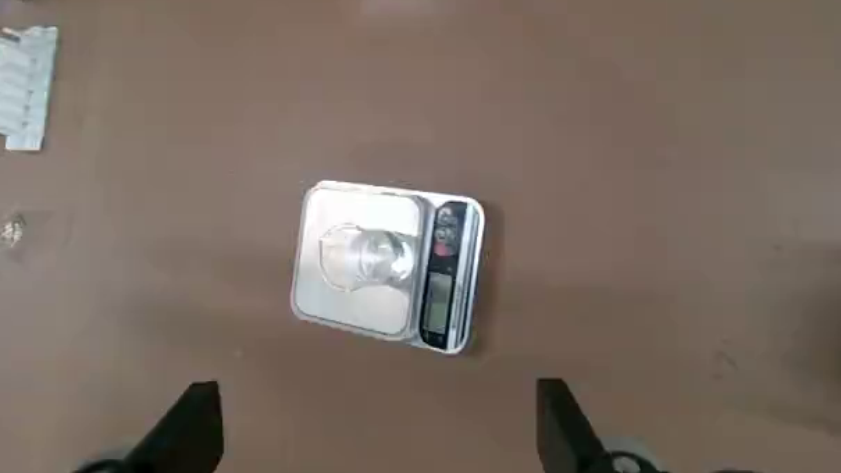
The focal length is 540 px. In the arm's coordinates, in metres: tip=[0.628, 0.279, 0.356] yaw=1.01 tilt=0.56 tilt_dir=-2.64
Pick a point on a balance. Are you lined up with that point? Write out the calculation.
Balance: pixel (388, 255)
Where the gripper would land: (601, 308)
Gap right in the image ~ -0.188 m
Gap up in the image ~ 0.050 m
Image right, in the arm's axes = (cos(yaw), sin(yaw)) = (cos(1.01), sin(1.01)) = (0.532, 0.847)
Image up, in the arm's axes = (-sin(yaw), cos(yaw)) = (-0.847, 0.532)
Move = gap right * image right + gap up * image up = -0.188 * (0.532, 0.847) + 0.050 * (-0.847, 0.532) = (-0.142, -0.133) m
Goal = tip + move = (0.628, 0.279) + (-0.142, -0.133) = (0.486, 0.146) m
Length of the move = sqrt((-0.142)**2 + (-0.133)**2) = 0.195 m
Lined up (within 0.02 m)? 0.195 >= 0.02, so no
